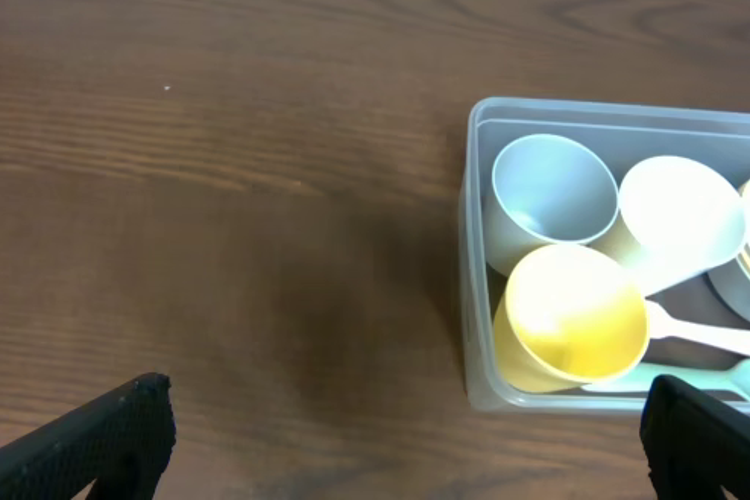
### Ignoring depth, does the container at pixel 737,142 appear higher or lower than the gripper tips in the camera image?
The container at pixel 737,142 is higher in the camera image.

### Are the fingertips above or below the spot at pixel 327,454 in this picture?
In the picture, the fingertips are above the spot at pixel 327,454.

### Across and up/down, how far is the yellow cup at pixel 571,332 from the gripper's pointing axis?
Move 4.3 inches right and 4.8 inches down.

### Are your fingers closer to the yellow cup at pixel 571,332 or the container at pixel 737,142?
The closer one is the yellow cup.

